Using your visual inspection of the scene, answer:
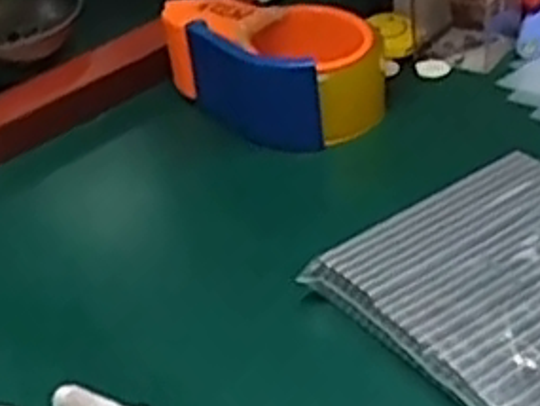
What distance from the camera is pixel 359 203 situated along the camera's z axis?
0.70 meters

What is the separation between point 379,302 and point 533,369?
7.8cm

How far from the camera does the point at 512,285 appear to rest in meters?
0.49

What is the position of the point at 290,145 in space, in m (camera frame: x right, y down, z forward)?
(0.013, -0.036, 0.659)

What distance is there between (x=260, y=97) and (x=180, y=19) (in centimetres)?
8.2

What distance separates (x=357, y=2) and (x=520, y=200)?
0.29 metres

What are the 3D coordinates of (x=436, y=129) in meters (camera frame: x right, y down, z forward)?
(0.106, -0.047, 0.678)

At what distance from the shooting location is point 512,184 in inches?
21.61

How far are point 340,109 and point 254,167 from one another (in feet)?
0.31

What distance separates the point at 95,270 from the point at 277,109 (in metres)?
0.15

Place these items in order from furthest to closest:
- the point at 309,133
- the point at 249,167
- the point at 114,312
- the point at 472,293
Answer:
the point at 249,167, the point at 309,133, the point at 114,312, the point at 472,293

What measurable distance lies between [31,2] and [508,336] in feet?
1.49

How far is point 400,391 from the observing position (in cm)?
47.9

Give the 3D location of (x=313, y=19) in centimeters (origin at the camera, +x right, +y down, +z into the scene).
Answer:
(2.8, -11.6, 67.2)

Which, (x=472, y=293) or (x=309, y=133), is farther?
(x=309, y=133)

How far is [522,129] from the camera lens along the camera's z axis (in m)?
0.65

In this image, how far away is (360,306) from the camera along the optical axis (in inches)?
19.80

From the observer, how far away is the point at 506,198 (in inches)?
21.31

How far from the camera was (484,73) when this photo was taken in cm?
70.0

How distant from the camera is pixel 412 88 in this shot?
0.70 meters

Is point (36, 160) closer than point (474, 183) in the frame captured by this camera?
No

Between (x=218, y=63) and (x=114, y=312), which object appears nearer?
(x=114, y=312)

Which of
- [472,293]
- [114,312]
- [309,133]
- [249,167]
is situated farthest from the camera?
[249,167]
